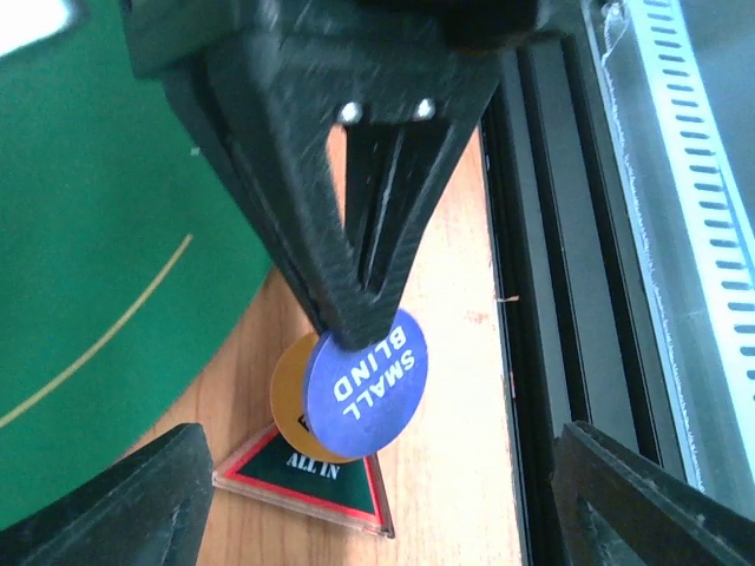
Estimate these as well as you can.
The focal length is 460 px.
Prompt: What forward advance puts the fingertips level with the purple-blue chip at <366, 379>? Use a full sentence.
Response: For the fingertips to be even with the purple-blue chip at <366, 379>, the arm must advance 0.040 meters.

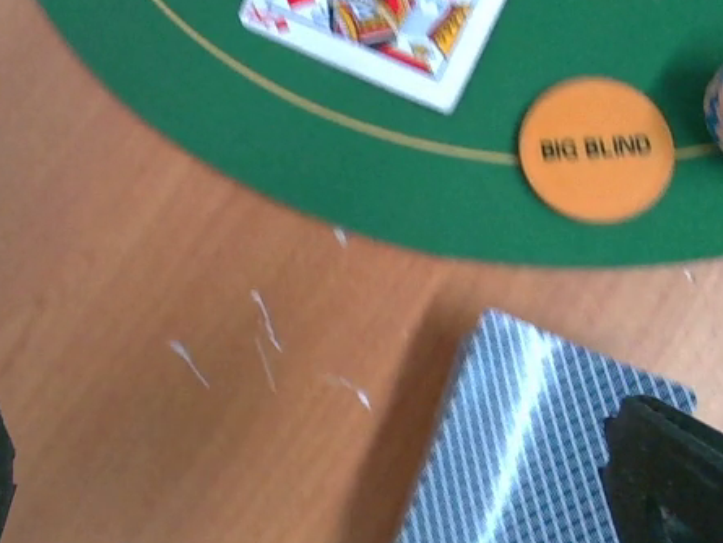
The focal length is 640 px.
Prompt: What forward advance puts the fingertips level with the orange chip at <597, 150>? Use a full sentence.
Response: For the fingertips to be even with the orange chip at <597, 150>, the arm must advance 0.125 meters.

